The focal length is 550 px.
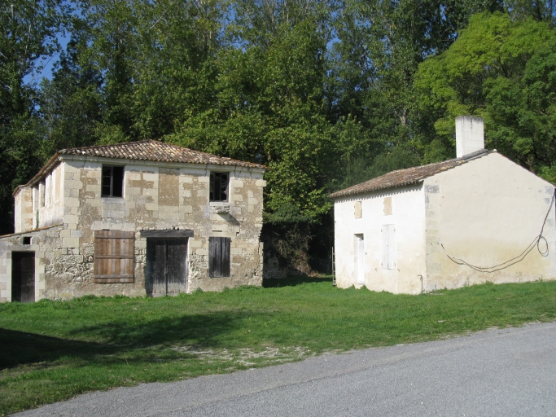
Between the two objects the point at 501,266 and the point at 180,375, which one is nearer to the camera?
the point at 180,375

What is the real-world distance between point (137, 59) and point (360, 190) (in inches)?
780

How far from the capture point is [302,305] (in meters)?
16.4

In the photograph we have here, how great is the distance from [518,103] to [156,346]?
746 inches

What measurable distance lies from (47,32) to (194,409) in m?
33.1

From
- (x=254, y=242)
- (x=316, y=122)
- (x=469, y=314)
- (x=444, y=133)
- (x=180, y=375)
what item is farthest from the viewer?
(x=316, y=122)

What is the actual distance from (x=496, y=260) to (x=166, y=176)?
11680mm

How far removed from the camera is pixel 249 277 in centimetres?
2144

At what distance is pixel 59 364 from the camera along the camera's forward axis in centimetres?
902

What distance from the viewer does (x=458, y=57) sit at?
26781mm

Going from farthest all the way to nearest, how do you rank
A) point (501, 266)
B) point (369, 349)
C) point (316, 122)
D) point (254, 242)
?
point (316, 122), point (254, 242), point (501, 266), point (369, 349)

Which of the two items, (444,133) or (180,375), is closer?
(180,375)

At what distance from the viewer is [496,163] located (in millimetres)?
18016

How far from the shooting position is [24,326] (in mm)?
13109

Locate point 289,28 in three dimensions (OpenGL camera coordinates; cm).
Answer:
(73, 1153, -3541)

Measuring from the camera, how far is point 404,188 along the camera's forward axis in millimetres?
17922

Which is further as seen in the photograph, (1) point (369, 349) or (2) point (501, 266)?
(2) point (501, 266)

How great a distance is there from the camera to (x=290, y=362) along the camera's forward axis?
28.9 ft

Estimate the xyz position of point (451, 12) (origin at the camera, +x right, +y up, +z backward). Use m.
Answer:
(11.08, 12.51, -35.38)

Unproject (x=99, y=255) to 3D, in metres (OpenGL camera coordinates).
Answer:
(-6.11, -1.61, -18.98)

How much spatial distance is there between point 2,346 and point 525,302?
11904mm

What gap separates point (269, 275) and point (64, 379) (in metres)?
19.6

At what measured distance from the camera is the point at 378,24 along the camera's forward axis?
36.0m
